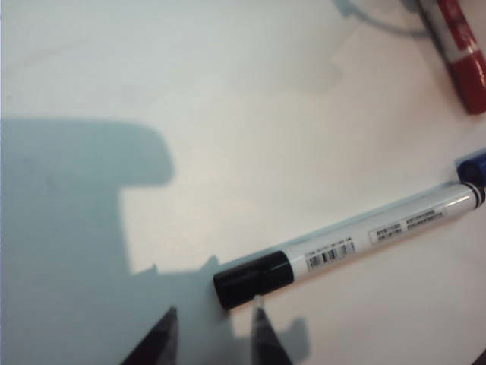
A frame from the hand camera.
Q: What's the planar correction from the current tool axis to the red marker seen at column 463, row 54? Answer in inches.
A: Right by 4.8 inches, then up by 2.0 inches.
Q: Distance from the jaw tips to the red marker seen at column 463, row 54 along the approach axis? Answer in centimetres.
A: 13.1 centimetres.
